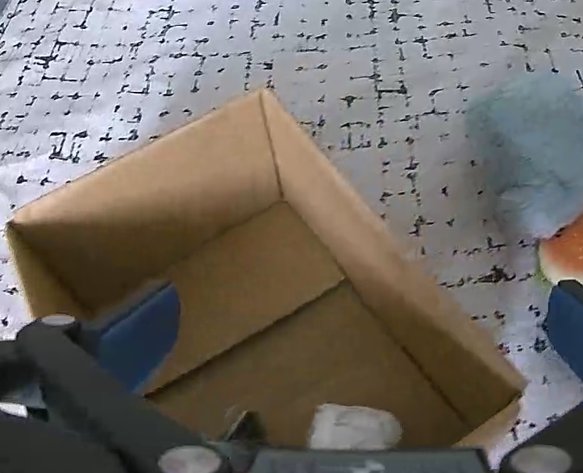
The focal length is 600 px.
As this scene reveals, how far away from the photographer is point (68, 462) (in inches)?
2.45

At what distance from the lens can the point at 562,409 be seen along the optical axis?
283 mm

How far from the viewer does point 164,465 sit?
0.213ft

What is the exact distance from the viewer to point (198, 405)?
312 millimetres

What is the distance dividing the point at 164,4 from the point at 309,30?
14.3 cm

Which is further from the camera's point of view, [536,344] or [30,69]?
[30,69]

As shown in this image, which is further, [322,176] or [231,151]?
[231,151]

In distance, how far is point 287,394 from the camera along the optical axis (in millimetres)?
310

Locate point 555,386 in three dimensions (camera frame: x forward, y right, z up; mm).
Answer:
(291, 137, -84)

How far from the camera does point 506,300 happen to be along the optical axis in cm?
32.2

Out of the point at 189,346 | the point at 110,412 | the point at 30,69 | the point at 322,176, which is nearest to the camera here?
the point at 110,412

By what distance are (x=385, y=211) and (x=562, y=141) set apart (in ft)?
0.39

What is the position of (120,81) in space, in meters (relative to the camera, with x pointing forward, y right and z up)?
(0.457, -0.139, 0.120)

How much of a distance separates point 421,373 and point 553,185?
0.397ft

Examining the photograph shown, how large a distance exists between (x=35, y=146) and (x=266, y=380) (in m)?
0.25

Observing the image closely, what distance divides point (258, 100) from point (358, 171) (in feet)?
0.35

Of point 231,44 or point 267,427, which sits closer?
point 267,427

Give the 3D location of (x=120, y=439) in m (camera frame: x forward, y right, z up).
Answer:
(0.069, -0.021, -0.025)

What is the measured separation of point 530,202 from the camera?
0.981 ft

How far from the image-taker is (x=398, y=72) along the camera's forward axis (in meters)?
0.43

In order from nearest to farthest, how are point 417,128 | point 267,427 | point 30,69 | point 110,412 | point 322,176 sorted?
1. point 110,412
2. point 322,176
3. point 267,427
4. point 417,128
5. point 30,69

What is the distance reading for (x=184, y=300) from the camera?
0.34 m

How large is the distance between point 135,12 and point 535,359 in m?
0.44
